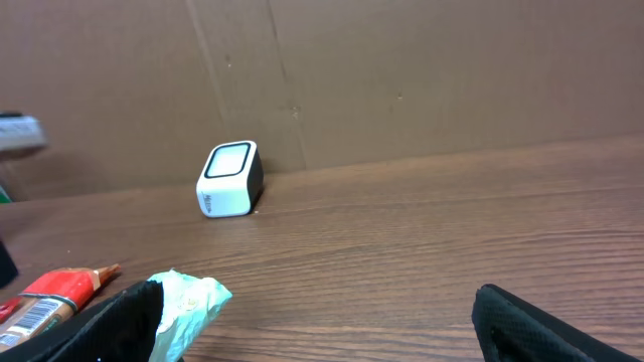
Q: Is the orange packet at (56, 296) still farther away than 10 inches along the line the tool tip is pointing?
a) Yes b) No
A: b) No
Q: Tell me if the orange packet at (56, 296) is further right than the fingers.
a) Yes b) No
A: b) No
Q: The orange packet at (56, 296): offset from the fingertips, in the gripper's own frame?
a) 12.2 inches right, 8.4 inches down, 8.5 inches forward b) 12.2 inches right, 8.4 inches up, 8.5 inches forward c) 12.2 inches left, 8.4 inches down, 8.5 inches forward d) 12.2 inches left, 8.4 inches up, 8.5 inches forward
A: c) 12.2 inches left, 8.4 inches down, 8.5 inches forward
